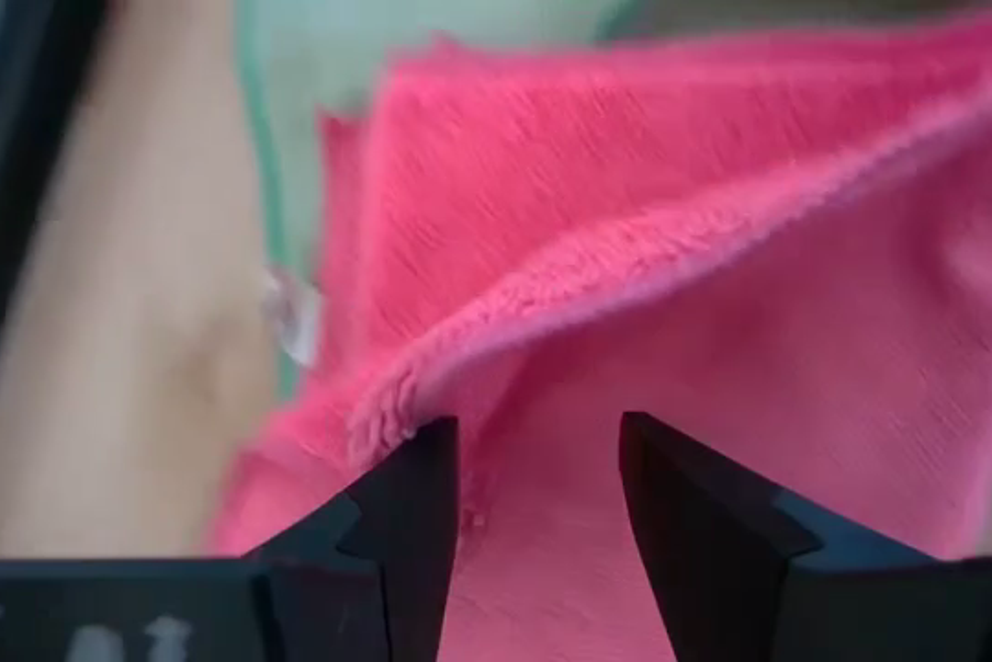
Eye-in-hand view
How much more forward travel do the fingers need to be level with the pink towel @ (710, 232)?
1.5 cm.
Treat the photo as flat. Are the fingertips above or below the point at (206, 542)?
Above.
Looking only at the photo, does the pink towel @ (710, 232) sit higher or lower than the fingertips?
Higher.
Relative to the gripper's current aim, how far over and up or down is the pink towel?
Right: 3.3 cm; up: 3.6 cm.
